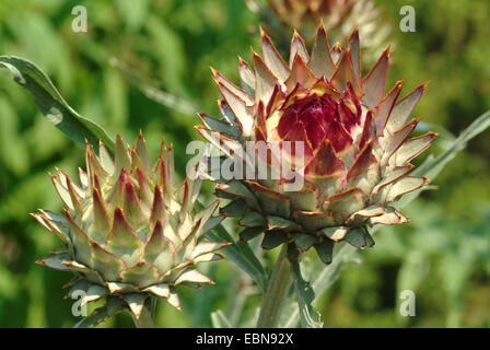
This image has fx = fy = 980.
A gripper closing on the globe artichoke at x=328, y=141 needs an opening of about 92 mm.
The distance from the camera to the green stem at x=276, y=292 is 422 mm.
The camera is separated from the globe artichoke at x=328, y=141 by 381 mm.
